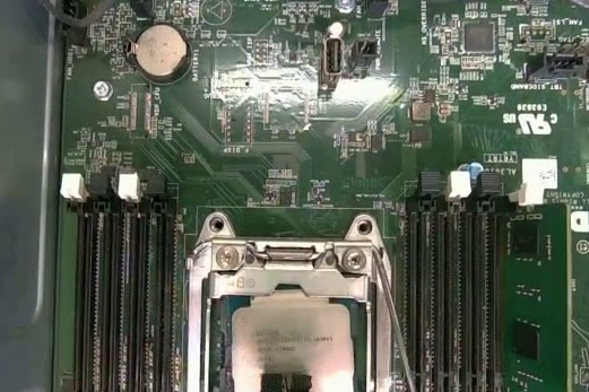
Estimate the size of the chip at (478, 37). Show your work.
True size: about 1.2 cm
Edge pixels: (464, 37), (494, 37)
Apparent size = 494 - 464 = 30 px
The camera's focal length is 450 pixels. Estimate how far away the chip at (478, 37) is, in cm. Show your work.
Depth = focal length * true size / apparent size = 450 * 1.2 / 30 = 18.0 cm
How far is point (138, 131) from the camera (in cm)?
17.5
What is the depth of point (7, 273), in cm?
14.7
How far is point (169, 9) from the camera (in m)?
0.177
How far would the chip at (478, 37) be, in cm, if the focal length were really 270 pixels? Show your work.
Depth = focal length * true size / apparent size = 270 * 1.2 / 30 = 10.8 cm
